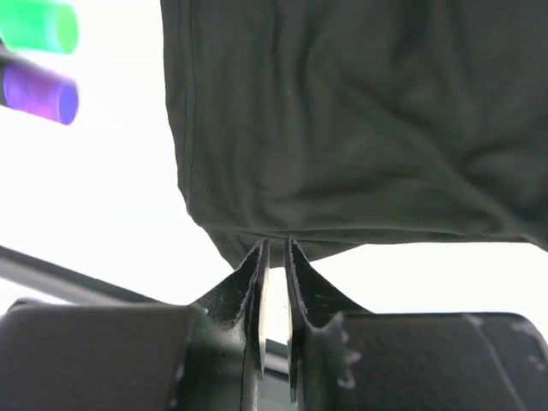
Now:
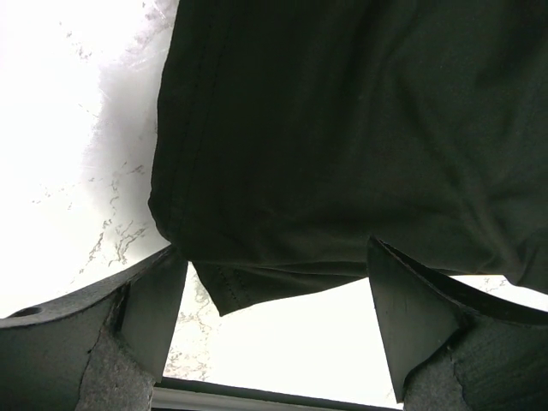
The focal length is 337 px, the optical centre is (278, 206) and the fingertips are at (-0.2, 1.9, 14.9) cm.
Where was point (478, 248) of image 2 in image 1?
[469, 210]
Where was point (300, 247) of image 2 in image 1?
[286, 216]
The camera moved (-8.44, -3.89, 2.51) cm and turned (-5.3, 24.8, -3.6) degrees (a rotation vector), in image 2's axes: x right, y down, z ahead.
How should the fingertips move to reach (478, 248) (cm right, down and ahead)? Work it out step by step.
Match in image 1: (469, 210)
Lens distortion: small
Without the rotation = (469, 210) rotated by (5.3, -24.8, 3.6) degrees = (307, 186)
Parallax in x = 307 - 478 = -171 px
Pixels from centre = 307 - 278 = 29 px
Depth = (focal length · move right - pixels from centre · move ahead) / parallax = (337 · (-8.44) - 29 · 2.51) / (-171) = (-2844.28 - 72.79) / (-171) = -2917.07 / (-171) = 17.1 cm
Right of the camera = (x - centre x) · depth / focal length = (478 - 278) · 17.1 / 337 = 10.1 cm
Down from the camera = (y - centre y) · depth / focal length = (248 - 206) · 17.1 / 337 = 2.1 cm
Offset = (right, down, depth) - fingertips = (10.1, 2.1, 17.1) - (-0.2, 1.9, 14.9) = (10.3, 0.2, 2.2) cm
If I closed now, would that point be between the fingertips? no
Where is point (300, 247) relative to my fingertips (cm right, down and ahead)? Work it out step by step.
Match in image 1: (286, 216)
Lens distortion: small
Without the rotation = (286, 216) rotated by (5.3, -24.8, 3.6) degrees = (132, 179)
Parallax in x = 132 - 300 = -168 px
Pixels from centre = 132 - 278 = -146 px
Depth = (focal length · move right - pixels from centre · move ahead) / parallax = (337 · (-8.44) - (-146) · 2.51) / (-168) = (-2844.28 - (-366.46)) / (-168) = -2477.82 / (-168) = 14.7 cm
Right of the camera = (x - centre x) · depth / focal length = (300 - 278) · 14.7 / 337 = 1.0 cm
Down from the camera = (y - centre y) · depth / focal length = (247 - 206) · 14.7 / 337 = 1.8 cm
Offset = (right, down, depth) - fingertips = (1.0, 1.8, 14.7) - (-0.2, 1.9, 14.9) = (1.2, -0.1, -0.2) cm
If I closed now, would that point be between the fingertips? yes
